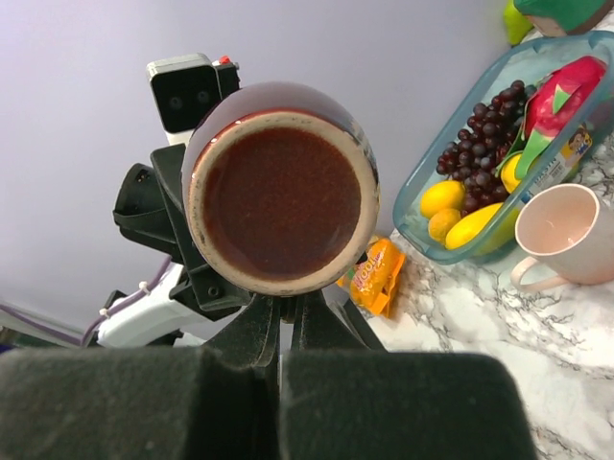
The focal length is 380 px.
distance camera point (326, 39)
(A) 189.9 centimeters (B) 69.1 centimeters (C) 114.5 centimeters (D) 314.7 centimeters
(B)
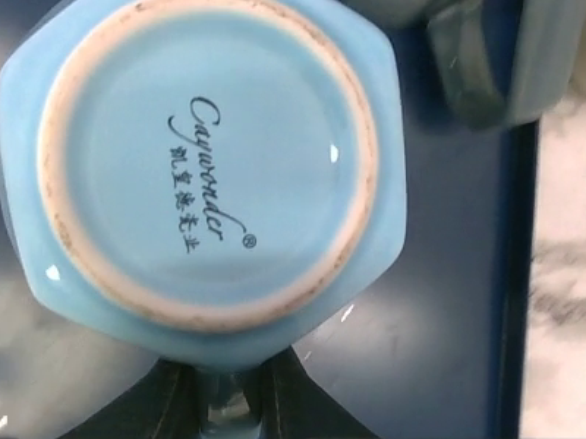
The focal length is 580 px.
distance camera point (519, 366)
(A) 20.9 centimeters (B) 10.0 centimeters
(A)
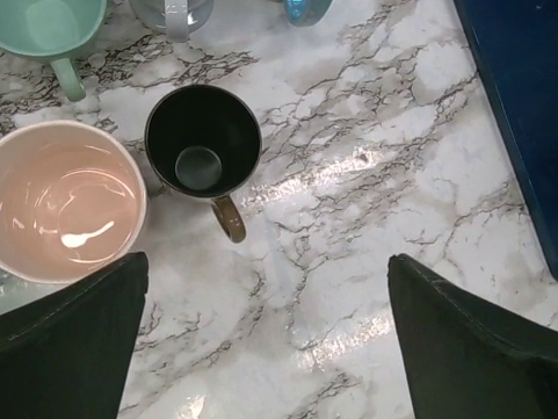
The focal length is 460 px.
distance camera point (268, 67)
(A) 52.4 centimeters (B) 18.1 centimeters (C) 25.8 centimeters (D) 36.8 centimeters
(D)
